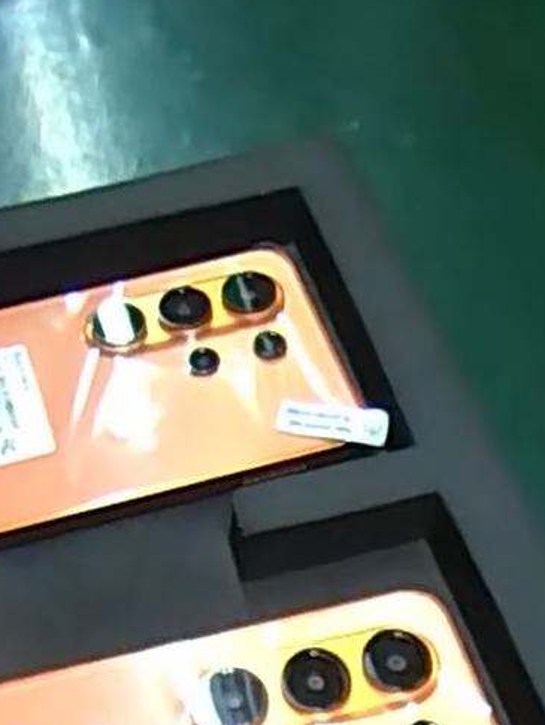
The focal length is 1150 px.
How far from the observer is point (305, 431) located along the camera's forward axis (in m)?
0.316

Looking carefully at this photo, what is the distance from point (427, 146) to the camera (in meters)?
0.515

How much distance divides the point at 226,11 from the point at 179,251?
0.257m

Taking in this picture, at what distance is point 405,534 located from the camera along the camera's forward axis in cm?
29.7

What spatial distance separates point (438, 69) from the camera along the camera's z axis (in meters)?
0.533

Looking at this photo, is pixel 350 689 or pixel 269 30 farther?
pixel 269 30

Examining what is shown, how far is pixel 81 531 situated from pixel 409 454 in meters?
0.088

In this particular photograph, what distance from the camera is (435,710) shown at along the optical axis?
0.264m

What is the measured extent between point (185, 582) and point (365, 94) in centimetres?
29.8

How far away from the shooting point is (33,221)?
0.349m

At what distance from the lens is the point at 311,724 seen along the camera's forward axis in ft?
0.856

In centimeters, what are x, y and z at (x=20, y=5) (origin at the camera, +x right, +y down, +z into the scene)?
(-12.3, -17.3, 56.7)

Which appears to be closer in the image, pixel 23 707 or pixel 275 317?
pixel 23 707

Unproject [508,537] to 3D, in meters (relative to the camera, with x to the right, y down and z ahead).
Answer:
(0.057, 0.043, 0.282)

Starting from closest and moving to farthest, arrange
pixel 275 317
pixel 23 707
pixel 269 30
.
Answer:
pixel 23 707 < pixel 275 317 < pixel 269 30

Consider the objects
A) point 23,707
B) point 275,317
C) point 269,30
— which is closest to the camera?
point 23,707

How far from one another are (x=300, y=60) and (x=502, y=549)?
32.7 centimetres

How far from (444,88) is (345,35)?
5.8 cm

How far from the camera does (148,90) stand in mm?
541

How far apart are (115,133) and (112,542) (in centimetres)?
27.3

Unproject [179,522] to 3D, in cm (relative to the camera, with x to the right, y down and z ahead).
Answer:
(-2.5, 4.3, 30.4)

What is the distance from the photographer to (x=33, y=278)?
1.125 ft
